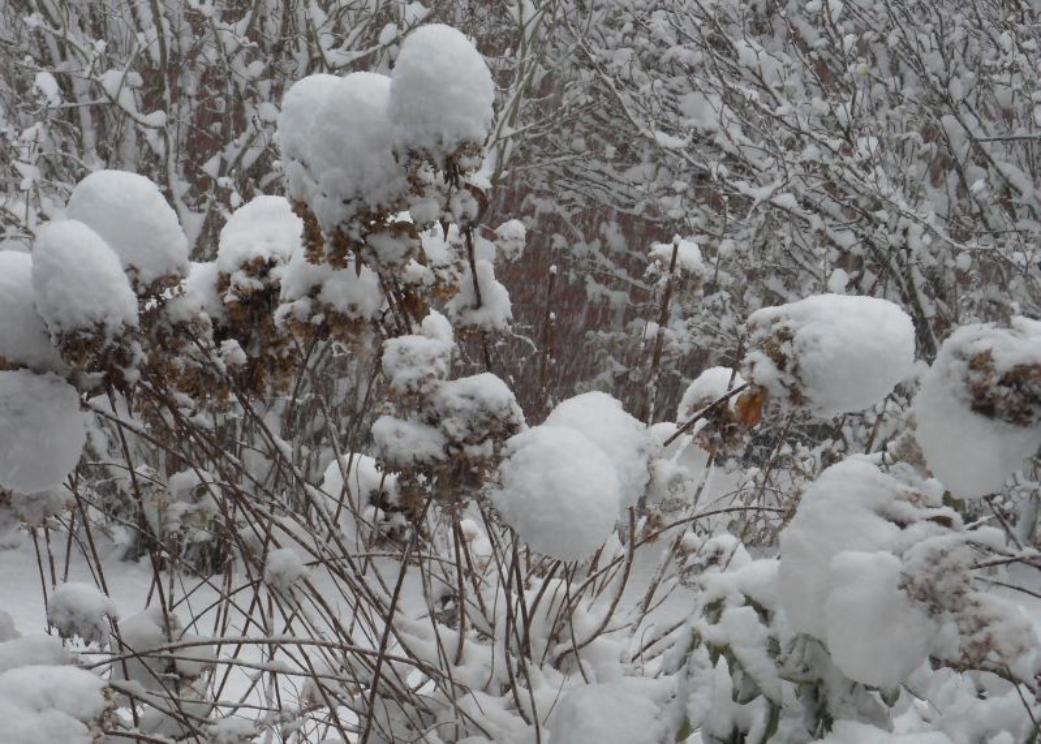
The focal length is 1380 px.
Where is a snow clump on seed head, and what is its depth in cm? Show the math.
Position in the image: (830, 352)
Edges: (745, 357), (913, 347)
Apparent span = √((913 − 745)² + (357 − 347)²) = 168 px
Physical span ≈ 17.3 cm
Distance from the camera = focal length × physical span ÷ apparent span = 1380 × 17.3 ÷ 168 = 142.1 cm
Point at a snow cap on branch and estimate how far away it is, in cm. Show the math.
Position in the image: (133, 224)
Edges: (87, 176), (181, 276)
Apparent span = √((181 − 87)² + (276 − 176)²) = 137 px
Physical span ≈ 15.1 cm
Distance from the camera = focal length × physical span ÷ apparent span = 1380 × 15.1 ÷ 137 = 152.1 cm
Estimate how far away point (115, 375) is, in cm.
139.5
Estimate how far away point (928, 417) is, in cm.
122.0
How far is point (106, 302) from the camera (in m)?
1.363
